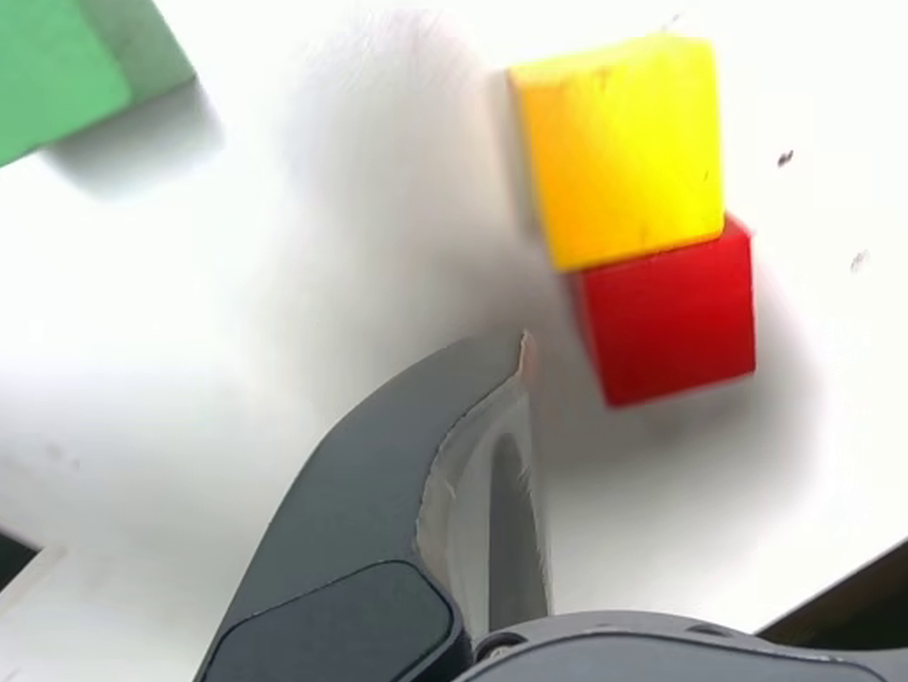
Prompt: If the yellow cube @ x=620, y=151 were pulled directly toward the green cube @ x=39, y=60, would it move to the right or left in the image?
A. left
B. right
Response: A

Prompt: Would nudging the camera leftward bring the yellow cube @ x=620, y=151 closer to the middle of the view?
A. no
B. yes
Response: A

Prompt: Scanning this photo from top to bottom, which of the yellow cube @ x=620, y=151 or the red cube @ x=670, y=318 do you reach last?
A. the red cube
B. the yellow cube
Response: A

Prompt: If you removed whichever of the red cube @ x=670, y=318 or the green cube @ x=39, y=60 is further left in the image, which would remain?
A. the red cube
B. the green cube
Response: A

